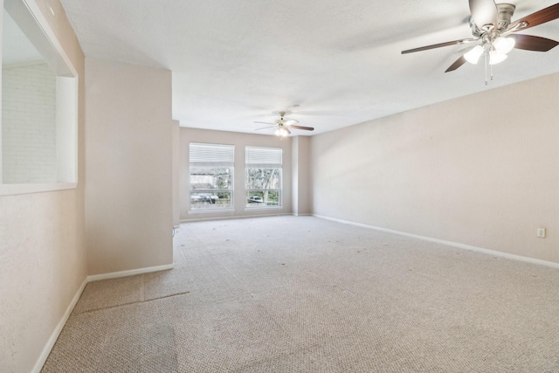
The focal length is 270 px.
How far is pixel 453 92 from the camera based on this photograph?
4168 mm

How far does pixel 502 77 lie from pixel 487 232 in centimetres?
223

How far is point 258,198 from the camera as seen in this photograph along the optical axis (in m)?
8.05

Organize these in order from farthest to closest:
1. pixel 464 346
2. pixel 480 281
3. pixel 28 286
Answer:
pixel 480 281, pixel 464 346, pixel 28 286

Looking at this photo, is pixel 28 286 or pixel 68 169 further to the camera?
pixel 68 169

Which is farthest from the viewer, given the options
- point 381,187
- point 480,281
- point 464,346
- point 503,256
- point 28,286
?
point 381,187

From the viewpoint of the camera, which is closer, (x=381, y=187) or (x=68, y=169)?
(x=68, y=169)

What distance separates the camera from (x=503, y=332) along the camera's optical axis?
200cm

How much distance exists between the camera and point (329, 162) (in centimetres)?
744

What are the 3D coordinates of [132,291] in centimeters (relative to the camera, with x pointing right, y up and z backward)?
(-150, -107, -273)

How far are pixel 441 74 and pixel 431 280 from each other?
8.48 feet

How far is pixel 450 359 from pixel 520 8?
2.66 m

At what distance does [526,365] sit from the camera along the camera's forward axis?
165 centimetres

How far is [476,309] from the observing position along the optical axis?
234cm

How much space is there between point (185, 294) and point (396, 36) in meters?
3.22

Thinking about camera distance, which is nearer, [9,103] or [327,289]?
[327,289]

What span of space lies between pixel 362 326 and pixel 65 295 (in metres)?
2.40

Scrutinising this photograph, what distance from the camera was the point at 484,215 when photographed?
413cm

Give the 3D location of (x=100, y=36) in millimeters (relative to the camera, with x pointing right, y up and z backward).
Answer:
(-1704, 1433, -2551)

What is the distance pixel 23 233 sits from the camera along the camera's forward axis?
57.9 inches

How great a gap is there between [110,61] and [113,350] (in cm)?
292

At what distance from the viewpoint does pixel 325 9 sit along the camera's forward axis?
2146 millimetres

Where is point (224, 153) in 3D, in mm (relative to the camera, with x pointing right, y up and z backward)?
(-1538, 920, -7414)
